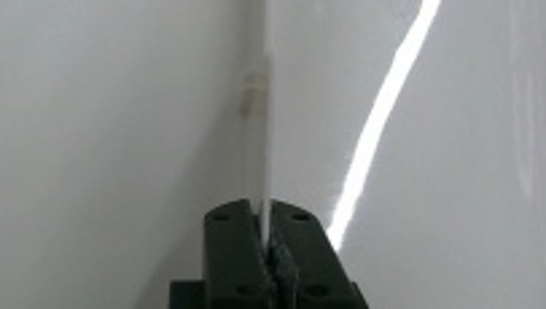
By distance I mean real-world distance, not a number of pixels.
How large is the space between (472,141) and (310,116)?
0.053m

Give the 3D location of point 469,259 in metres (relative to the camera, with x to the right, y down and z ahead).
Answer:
(0.060, 0.033, 0.187)

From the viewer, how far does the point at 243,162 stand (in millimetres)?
179

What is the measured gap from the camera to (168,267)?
0.168m

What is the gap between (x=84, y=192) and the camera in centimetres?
16.9

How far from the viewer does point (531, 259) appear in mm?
191

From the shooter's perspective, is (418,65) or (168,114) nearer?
(168,114)

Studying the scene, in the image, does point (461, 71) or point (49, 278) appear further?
point (461, 71)

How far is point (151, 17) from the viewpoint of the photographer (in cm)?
18.5

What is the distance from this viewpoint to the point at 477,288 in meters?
0.185

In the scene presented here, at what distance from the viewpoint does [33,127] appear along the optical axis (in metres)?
0.171

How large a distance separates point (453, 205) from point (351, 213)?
3.3cm

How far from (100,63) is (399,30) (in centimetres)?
9.7

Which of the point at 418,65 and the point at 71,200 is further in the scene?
the point at 418,65

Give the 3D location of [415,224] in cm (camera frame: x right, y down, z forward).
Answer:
(4.4, 2.2, 18.7)

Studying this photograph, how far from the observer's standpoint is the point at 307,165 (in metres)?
0.185

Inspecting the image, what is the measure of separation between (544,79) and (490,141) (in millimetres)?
30

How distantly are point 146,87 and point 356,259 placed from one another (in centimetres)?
8.4

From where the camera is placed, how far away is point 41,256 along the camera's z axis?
16.2 centimetres

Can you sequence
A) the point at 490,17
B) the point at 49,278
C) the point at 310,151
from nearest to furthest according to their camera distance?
1. the point at 49,278
2. the point at 310,151
3. the point at 490,17

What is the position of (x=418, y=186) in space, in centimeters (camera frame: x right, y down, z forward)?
(4.5, 1.1, 19.0)

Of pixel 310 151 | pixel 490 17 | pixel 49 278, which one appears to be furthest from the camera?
pixel 490 17
